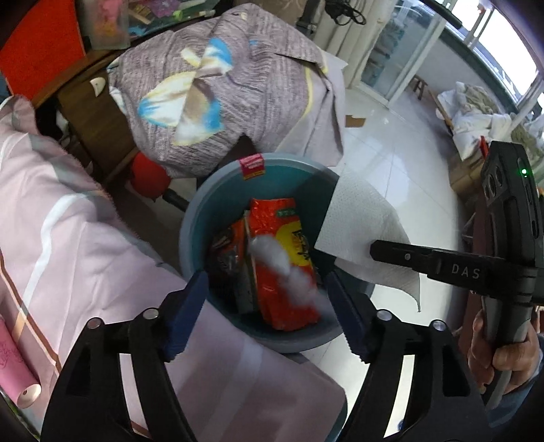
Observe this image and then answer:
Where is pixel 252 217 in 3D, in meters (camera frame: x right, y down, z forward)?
(-0.020, -0.006, 0.306)

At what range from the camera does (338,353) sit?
1.864 feet

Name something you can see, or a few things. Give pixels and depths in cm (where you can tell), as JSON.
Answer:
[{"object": "grey patterned cloth", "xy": [221, 85], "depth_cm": 20.8}, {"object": "red snack packet", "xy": [279, 238], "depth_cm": 30.3}, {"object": "pink cup", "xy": [17, 367]}, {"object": "round blue-grey trash bin", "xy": [190, 231], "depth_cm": 20.8}, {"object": "clear plastic bag", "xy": [282, 269]}]

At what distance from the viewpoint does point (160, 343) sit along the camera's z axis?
0.06 meters

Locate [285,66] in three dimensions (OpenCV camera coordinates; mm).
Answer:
(31, -255, 275)

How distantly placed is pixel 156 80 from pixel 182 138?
118mm

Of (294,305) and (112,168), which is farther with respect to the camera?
(112,168)

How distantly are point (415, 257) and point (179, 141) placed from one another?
0.26 metres

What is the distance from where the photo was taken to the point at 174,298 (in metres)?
0.08

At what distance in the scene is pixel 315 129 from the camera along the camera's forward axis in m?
0.40

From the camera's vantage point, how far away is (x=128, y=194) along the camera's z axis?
2.152 feet

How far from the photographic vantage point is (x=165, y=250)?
0.62 m

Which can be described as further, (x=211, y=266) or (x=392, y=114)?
(x=392, y=114)

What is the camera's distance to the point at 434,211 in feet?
2.98

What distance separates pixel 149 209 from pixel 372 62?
1.67 metres

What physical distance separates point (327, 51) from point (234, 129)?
1.17 meters

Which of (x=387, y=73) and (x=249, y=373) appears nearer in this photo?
(x=249, y=373)

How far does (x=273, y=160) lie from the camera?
0.857 feet
